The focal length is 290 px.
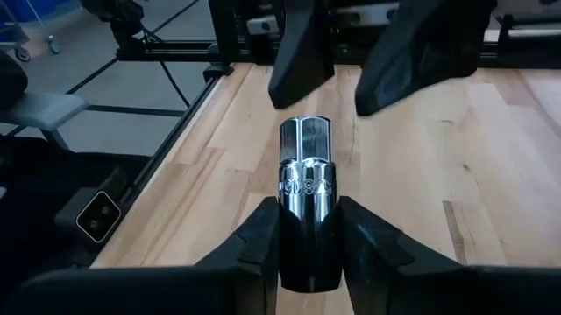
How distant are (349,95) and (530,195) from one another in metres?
0.281

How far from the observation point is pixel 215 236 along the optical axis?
0.306 m

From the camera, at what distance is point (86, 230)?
0.281m

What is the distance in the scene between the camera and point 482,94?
1.515 feet

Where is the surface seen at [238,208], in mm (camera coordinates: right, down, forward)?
(-49, 58, 331)

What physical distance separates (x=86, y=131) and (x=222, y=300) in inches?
88.12

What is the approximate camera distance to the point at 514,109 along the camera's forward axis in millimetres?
427

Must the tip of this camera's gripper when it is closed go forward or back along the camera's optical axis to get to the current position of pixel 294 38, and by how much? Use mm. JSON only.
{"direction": "forward", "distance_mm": 21}

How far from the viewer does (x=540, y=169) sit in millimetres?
341

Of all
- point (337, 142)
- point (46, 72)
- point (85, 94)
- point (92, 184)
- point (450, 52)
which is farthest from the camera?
point (46, 72)

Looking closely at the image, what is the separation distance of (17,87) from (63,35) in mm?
3345

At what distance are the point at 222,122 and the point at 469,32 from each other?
379 mm

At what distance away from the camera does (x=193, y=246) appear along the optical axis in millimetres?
299

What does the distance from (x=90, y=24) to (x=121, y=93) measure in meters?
2.029

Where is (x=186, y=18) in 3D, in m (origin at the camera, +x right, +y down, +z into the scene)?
(-1.116, -1.650, 3.306)

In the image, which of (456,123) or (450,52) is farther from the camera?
(456,123)

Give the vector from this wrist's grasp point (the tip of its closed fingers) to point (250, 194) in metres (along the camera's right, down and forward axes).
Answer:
(-0.048, 0.025, 0.236)

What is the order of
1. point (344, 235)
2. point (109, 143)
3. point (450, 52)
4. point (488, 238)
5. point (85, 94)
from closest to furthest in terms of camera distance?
1. point (344, 235)
2. point (450, 52)
3. point (488, 238)
4. point (109, 143)
5. point (85, 94)

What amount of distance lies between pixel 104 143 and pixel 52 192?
1.364 metres

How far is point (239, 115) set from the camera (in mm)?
467

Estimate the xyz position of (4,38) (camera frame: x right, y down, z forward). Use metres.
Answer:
(-2.528, -1.100, 2.577)

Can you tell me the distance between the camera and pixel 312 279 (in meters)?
0.088

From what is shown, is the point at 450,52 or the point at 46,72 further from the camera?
the point at 46,72

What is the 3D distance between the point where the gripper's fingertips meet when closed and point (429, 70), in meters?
0.084

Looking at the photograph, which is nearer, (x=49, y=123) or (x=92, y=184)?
(x=49, y=123)

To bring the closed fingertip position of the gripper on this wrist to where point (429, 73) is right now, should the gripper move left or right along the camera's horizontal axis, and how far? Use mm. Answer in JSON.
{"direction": "right", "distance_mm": 57}

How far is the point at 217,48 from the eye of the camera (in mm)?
614
